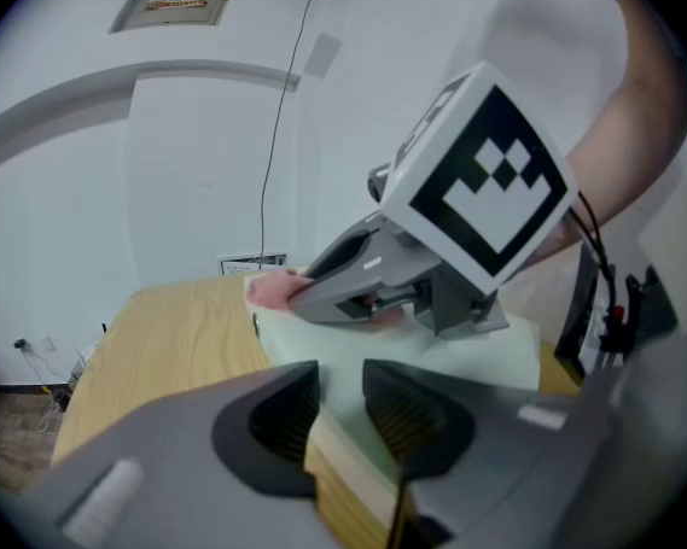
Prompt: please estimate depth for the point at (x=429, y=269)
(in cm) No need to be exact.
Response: Approx. 8 cm.

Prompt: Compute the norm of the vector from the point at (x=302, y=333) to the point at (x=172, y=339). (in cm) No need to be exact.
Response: Approx. 20 cm.

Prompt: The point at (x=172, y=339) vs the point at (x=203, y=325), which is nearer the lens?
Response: The point at (x=172, y=339).

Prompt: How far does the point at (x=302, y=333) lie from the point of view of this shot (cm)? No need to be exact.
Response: Approx. 15 cm.

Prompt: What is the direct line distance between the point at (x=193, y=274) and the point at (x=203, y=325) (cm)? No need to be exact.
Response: Approx. 57 cm.

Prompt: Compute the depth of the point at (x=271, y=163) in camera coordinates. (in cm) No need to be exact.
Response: Approx. 63 cm.

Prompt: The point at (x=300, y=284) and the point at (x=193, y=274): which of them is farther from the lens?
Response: The point at (x=193, y=274).

